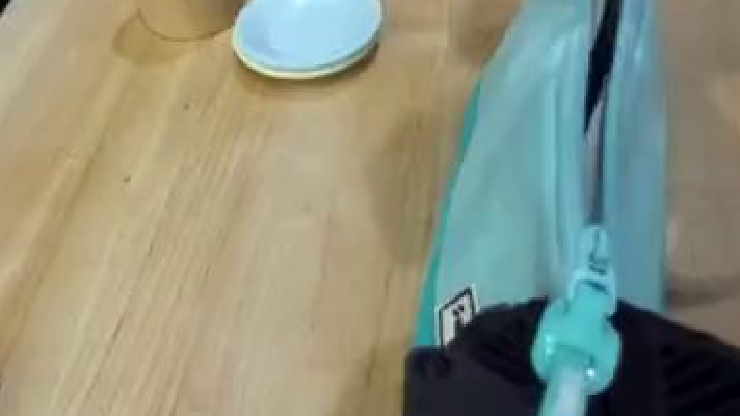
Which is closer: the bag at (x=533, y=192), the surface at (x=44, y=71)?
bag at (x=533, y=192)
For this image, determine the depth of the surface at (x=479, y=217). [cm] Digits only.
21.2
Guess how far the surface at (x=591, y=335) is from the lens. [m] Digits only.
0.163
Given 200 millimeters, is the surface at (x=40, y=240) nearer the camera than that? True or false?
false
